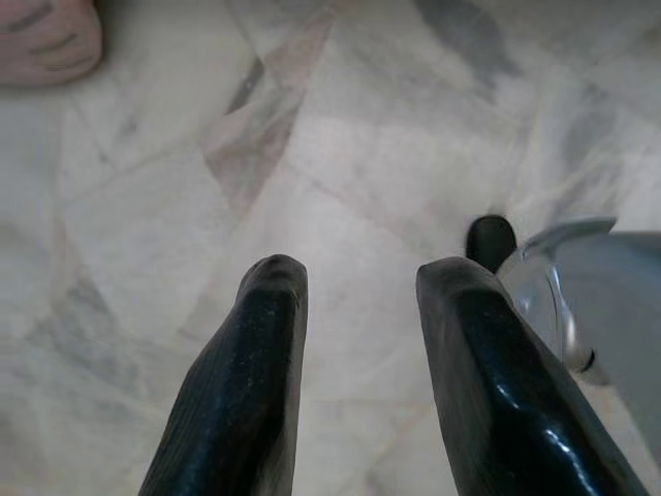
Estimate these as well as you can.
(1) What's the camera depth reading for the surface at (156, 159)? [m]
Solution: 0.698 m
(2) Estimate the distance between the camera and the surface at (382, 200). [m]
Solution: 0.623 m
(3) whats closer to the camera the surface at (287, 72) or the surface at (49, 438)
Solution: the surface at (287, 72)
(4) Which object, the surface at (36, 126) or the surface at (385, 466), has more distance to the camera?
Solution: the surface at (36, 126)
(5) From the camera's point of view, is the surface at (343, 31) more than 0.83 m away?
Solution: no
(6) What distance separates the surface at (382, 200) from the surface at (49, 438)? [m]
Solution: 0.782 m
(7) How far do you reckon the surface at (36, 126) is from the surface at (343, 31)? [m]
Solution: 0.597 m
